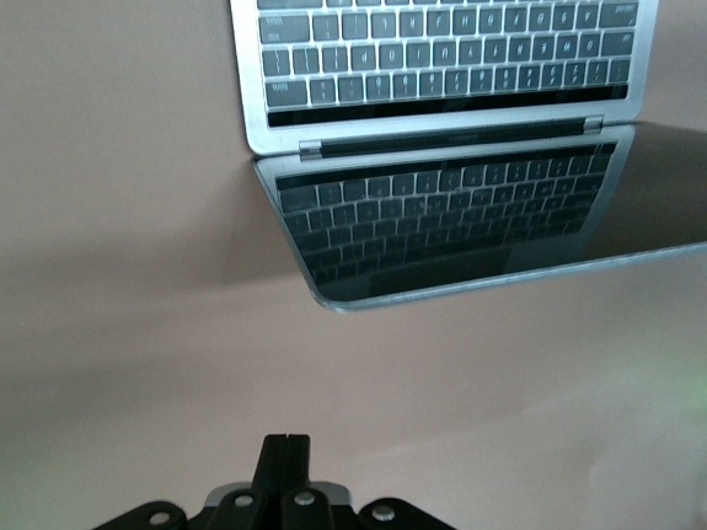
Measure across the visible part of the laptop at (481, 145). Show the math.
Real span ~ 25.7 cm
Endpoints: (250, 145), (630, 145)
Span in the image = 630 - 250 = 380 px
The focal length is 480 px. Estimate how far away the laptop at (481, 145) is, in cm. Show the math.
Distance = focal length * real span / span in the image = 480 * 25.7 / 380 = 32.5 cm
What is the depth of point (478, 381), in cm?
42.5
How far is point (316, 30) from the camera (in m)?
0.294
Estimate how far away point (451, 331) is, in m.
0.401
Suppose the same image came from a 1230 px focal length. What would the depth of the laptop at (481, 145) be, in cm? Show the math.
Distance = focal length * real span / span in the image = 1230 * 25.7 / 380 = 83.2 cm
